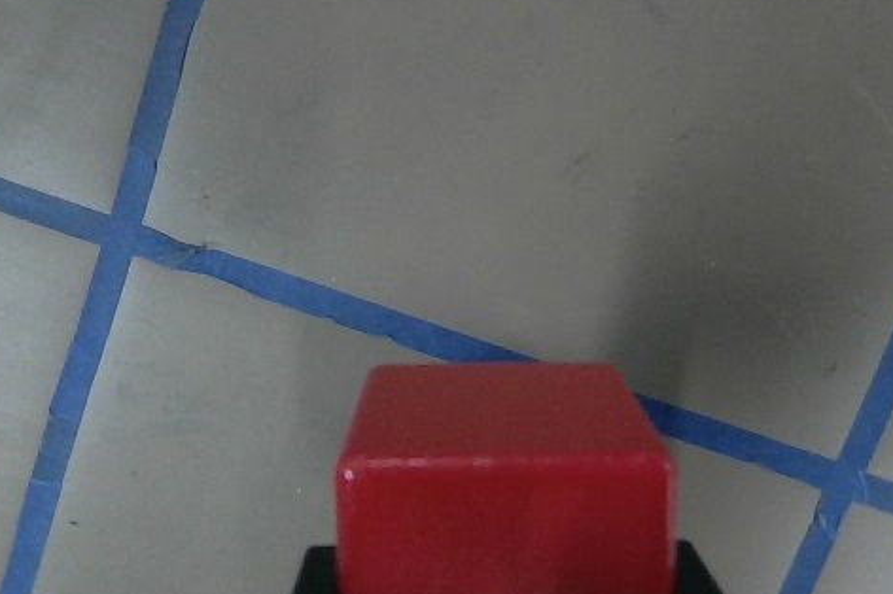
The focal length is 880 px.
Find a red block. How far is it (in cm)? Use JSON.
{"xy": [506, 487], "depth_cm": 12.8}
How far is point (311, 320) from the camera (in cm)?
27.0
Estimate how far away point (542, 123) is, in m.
0.260
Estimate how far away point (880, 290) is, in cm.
26.6
